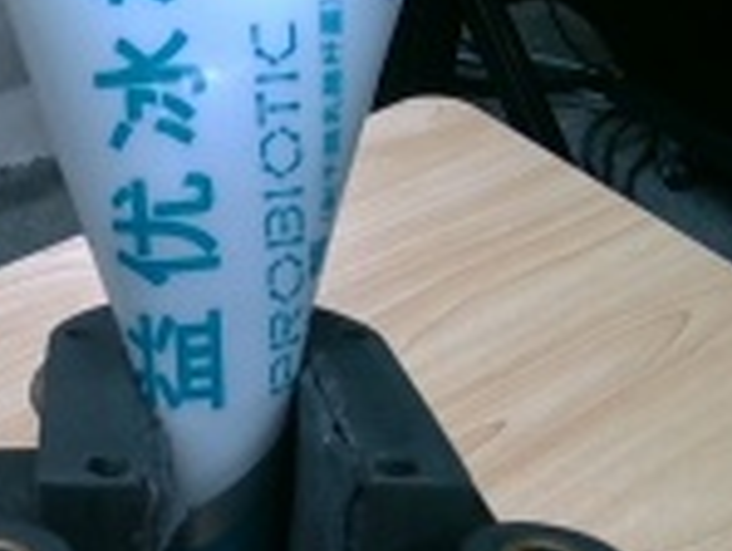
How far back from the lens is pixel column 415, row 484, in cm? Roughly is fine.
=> 8 cm
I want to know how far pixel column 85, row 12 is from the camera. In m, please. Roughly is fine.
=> 0.07 m
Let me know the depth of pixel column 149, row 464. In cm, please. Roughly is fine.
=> 8 cm
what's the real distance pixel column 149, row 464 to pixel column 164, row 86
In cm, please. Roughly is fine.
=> 3 cm
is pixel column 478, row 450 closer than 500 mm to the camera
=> yes
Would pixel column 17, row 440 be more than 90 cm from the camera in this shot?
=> no
